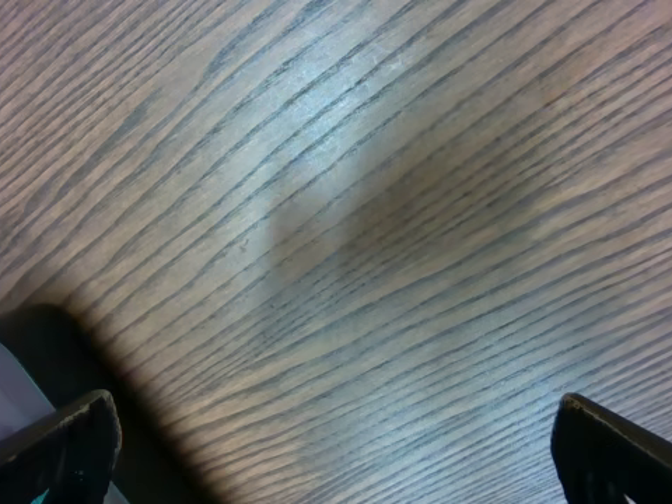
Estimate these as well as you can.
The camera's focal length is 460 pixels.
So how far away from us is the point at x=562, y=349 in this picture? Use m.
~0.195 metres
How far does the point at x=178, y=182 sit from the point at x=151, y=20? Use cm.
~6.4 centimetres
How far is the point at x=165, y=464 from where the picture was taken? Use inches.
~8.6 inches
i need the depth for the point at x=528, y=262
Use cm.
~18.7 centimetres
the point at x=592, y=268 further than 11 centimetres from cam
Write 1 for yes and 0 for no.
1
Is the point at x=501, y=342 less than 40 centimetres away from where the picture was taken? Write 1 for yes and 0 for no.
1
